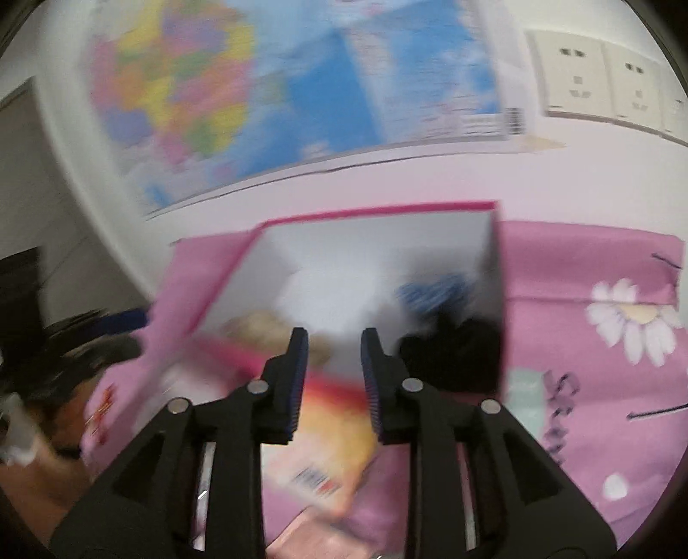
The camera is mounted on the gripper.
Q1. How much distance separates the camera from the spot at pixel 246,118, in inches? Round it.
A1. 12 in

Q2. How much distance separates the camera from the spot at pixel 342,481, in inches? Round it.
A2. 5 in

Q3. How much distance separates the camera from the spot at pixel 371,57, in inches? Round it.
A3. 8 in

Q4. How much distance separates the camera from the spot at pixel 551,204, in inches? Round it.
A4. 8 in

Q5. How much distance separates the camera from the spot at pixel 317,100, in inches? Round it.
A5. 10 in

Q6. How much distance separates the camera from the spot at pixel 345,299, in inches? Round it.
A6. 13 in

